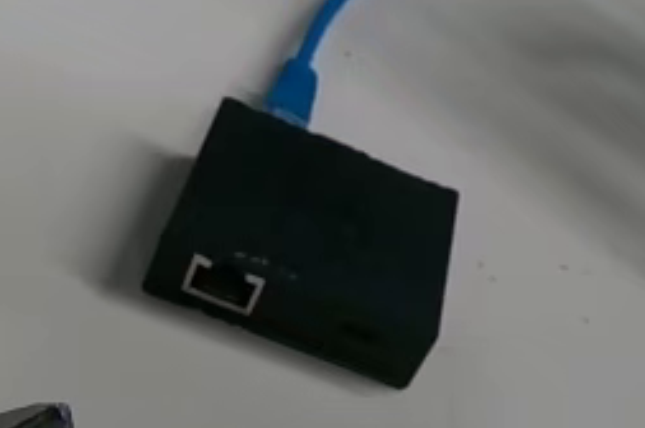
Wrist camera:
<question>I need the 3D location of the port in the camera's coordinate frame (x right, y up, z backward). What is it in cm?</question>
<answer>[-1.8, 1.4, -18.6]</answer>
